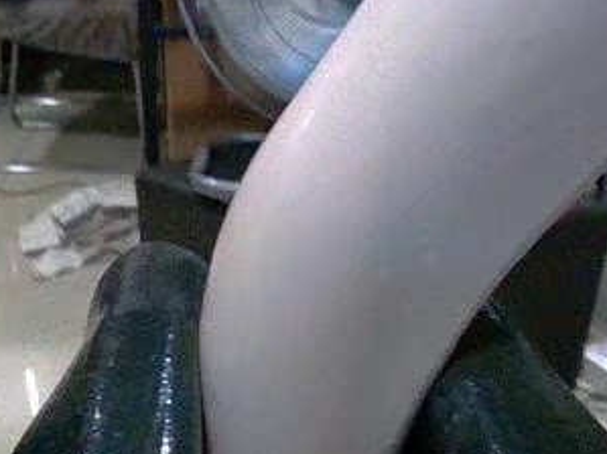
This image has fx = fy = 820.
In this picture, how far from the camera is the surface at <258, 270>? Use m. 0.07 metres
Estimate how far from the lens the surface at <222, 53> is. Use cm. 95 centimetres
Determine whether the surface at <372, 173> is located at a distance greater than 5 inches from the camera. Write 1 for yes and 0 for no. 0
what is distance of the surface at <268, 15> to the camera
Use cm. 94 centimetres
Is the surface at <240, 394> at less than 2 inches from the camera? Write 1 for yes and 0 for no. 0
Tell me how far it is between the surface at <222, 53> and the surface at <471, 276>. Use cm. 91 centimetres
